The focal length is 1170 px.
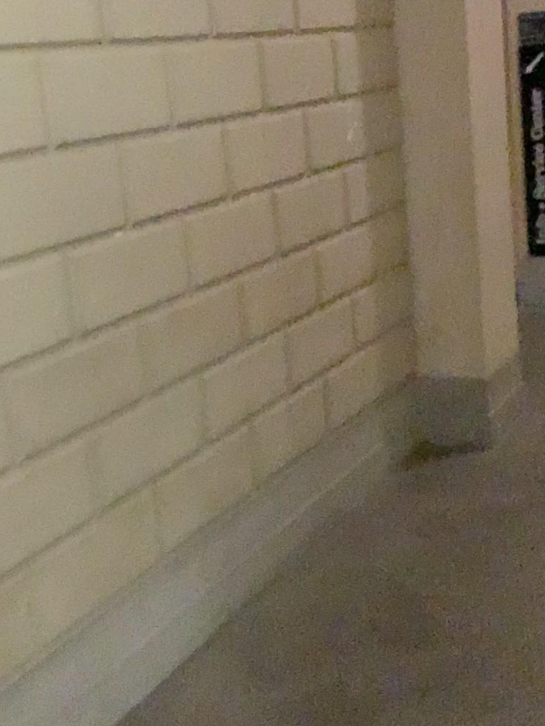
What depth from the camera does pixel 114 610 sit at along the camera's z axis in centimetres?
369

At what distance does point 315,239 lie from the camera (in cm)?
485

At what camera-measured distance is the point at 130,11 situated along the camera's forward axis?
11.7ft

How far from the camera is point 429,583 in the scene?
172 inches

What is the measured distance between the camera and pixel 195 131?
396 cm

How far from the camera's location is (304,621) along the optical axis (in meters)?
4.17

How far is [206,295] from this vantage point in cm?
408

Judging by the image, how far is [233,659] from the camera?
12.9 feet

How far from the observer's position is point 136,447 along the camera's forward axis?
3.73 metres
